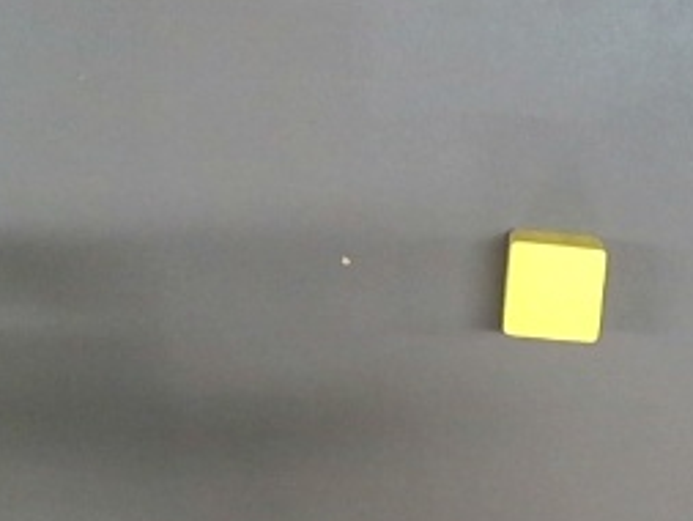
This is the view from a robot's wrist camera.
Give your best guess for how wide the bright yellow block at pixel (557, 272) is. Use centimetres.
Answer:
4.7
